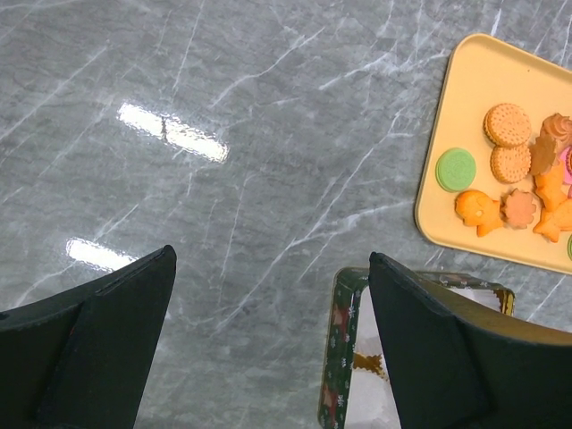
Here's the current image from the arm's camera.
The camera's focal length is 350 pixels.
Would you need to slide right to line up with the orange cookie at pixel (509, 161)?
Answer: Yep
How far does the TCP still need to travel forward to reach the level of the orange cookie at pixel (509, 161) in centimetres? No need to be exact.
Answer: 21 cm
The yellow tray at pixel (489, 71) sits on which side of the fingers, left or right?
Answer: Right
Give the along-axis distance from the fingertip plane to the yellow tray at pixel (489, 71). In centimetres, please. No need to be exact.
Answer: 28 cm
